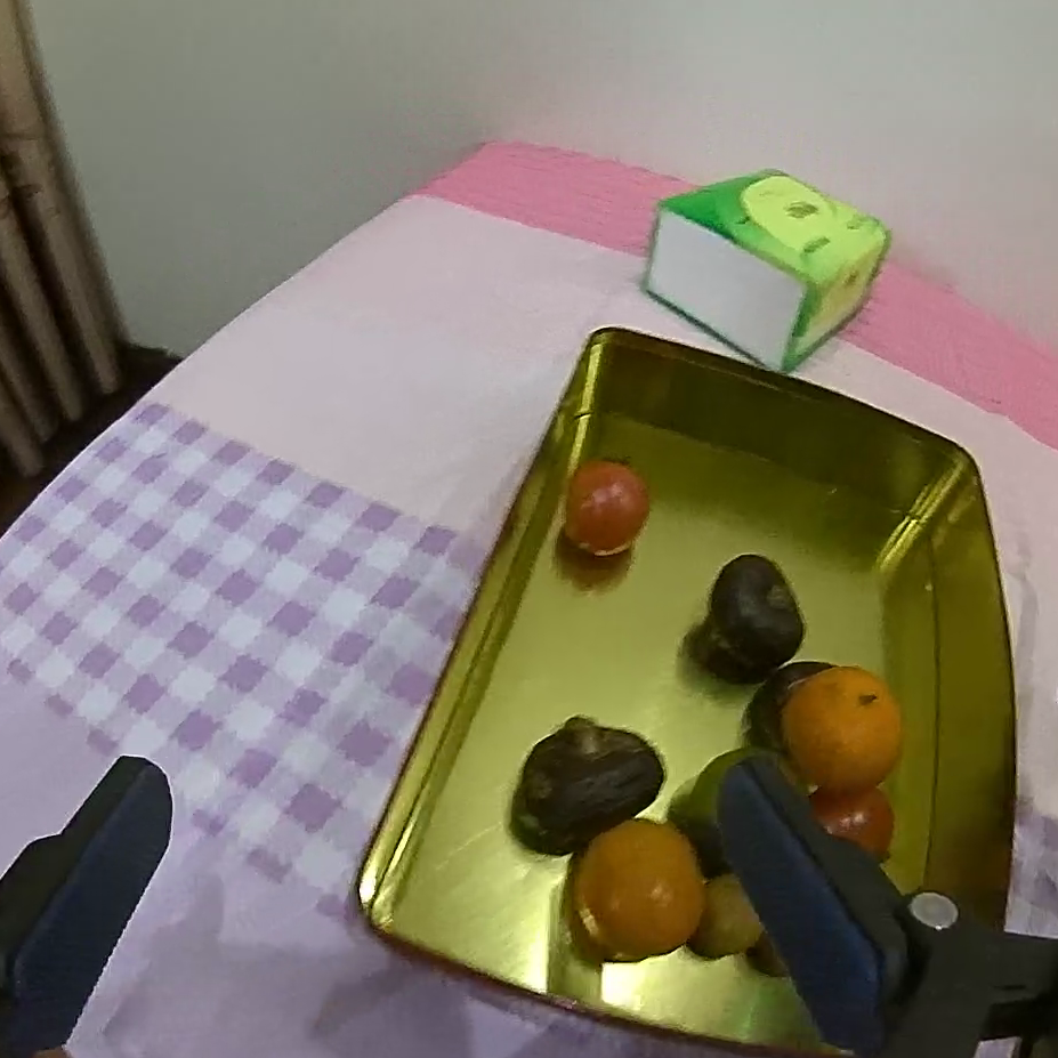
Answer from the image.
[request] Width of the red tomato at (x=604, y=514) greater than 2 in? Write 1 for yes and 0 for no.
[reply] 0
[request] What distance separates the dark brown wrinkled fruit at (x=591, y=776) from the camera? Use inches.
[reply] 6.9 in.
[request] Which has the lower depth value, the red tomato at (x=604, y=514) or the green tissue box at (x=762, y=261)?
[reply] The red tomato.
